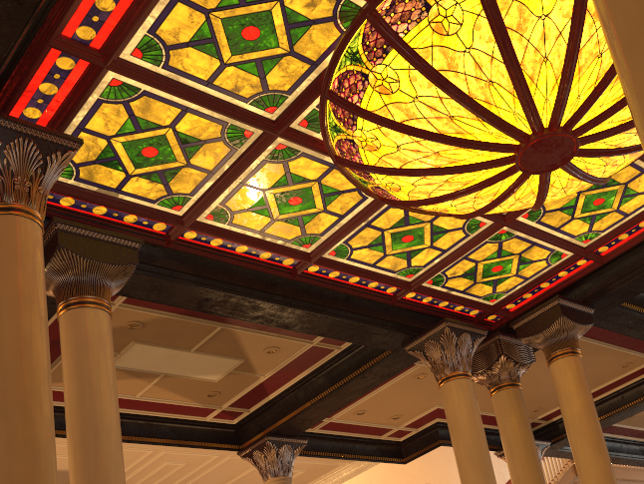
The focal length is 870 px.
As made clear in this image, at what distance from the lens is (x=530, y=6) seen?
5318 millimetres

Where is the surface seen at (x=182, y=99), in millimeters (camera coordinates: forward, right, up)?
(5993, -884, 875)

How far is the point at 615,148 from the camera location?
20.8ft

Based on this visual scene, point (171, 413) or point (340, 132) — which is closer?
point (340, 132)

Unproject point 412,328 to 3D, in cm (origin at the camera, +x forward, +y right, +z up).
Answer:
(897, 93, -88)

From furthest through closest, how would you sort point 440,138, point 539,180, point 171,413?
point 171,413
point 539,180
point 440,138

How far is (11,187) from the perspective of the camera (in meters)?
5.45

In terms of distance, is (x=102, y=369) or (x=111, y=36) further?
(x=102, y=369)

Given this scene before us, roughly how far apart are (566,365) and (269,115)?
4207 millimetres

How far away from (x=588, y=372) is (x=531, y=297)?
297 centimetres

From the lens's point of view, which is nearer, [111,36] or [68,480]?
[111,36]

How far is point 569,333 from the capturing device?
8.77 meters

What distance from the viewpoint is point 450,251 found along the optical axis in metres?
8.22

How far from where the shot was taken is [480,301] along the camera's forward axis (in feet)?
30.2

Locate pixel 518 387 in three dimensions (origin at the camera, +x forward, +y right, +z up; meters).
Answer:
(9.20, 2.15, -1.55)

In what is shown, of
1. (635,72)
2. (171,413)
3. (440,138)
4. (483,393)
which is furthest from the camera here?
(483,393)

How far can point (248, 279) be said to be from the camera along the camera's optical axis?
7826mm

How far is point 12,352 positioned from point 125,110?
1.89 m

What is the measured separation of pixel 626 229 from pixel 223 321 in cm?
402

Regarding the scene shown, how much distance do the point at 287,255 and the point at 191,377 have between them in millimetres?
2611

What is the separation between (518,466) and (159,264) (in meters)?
4.23

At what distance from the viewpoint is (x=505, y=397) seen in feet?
29.9

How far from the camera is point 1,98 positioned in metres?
5.81
